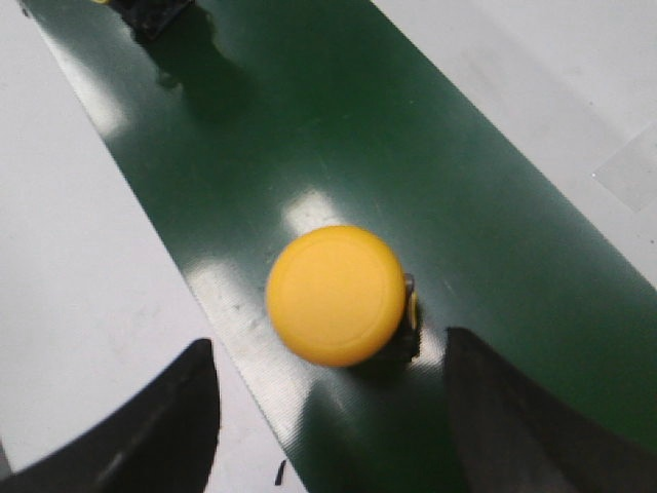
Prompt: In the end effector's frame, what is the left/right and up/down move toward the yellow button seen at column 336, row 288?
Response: Left 0.0 cm, up 1.3 cm.

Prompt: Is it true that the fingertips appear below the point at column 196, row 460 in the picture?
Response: No.

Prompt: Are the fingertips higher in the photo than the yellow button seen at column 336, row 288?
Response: No.

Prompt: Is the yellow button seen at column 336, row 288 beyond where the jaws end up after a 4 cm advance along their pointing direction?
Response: No.

